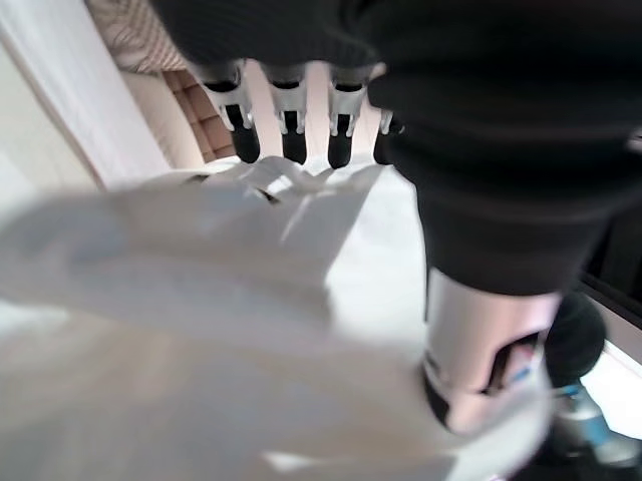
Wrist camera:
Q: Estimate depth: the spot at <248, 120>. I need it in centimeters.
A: Maybe 17.1 centimeters.
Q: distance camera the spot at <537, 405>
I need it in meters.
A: 0.091 meters, roughly.
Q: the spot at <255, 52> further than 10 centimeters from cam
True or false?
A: false
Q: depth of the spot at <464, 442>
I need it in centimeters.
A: That's 9.5 centimeters.
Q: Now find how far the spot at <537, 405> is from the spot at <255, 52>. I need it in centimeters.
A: approx 12.5 centimeters
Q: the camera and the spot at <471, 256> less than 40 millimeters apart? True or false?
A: false
